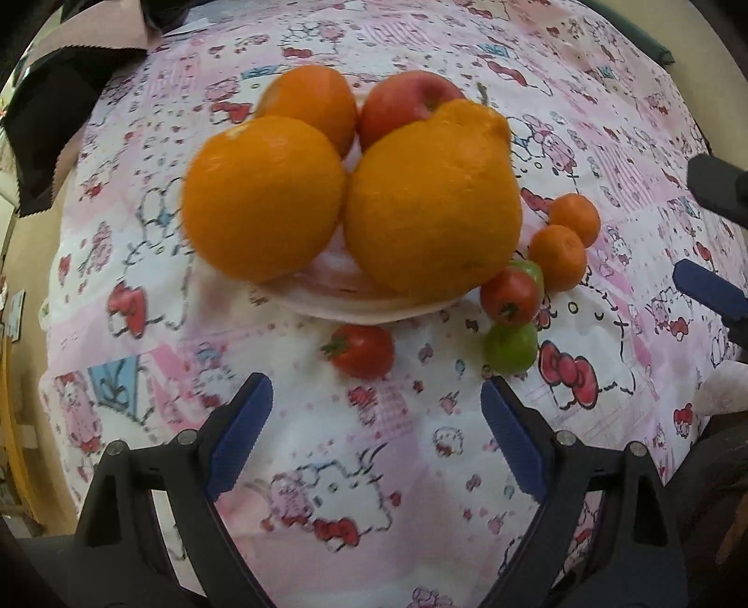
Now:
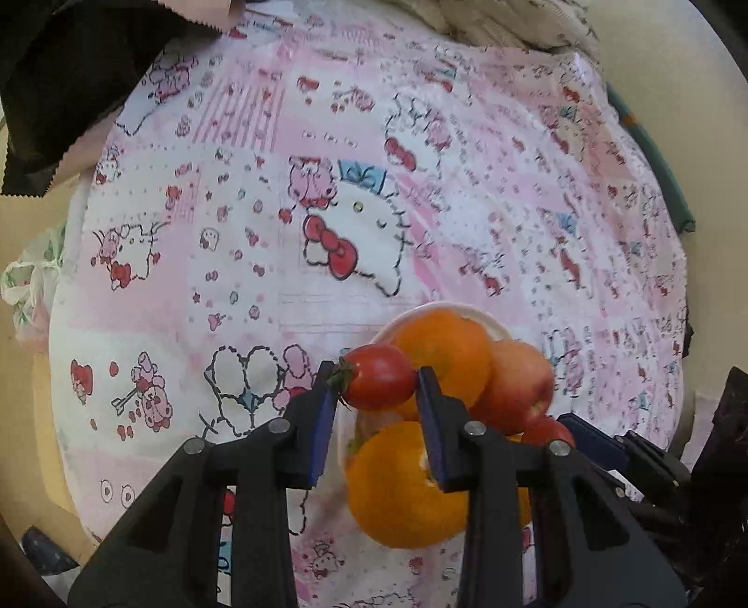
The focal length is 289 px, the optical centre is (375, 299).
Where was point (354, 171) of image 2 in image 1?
[253, 72]
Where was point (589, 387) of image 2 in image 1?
[592, 169]
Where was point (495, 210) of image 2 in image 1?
[399, 54]
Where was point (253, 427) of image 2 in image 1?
[164, 237]
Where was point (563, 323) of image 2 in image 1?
[517, 111]
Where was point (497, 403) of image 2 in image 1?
[376, 116]
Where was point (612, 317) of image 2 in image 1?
[593, 115]
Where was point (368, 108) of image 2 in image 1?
[264, 41]
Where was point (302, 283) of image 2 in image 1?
[209, 134]
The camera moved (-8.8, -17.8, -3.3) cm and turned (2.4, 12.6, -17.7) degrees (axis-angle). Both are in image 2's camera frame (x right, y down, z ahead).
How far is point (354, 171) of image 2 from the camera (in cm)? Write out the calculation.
Same point in image 1: (253, 72)
Lens distortion: too large to triangulate
Estimated depth ≈ 25.8 cm
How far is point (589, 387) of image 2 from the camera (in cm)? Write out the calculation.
Same point in image 1: (592, 169)
Lens distortion: too large to triangulate
Estimated depth ≈ 29.9 cm
